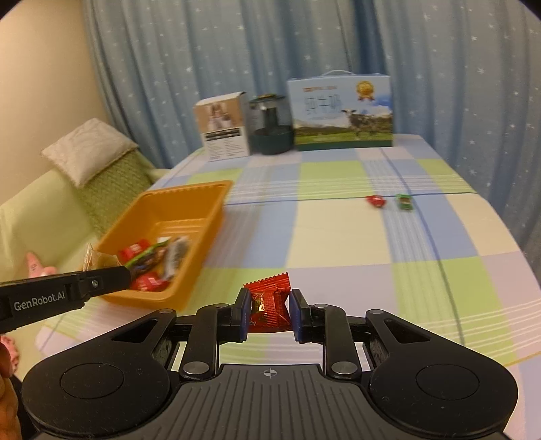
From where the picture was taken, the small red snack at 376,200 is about 40.7 centimetres away.
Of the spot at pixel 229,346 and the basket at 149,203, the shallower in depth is the spot at pixel 229,346.
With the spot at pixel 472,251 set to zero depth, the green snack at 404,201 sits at 10.8 centimetres.
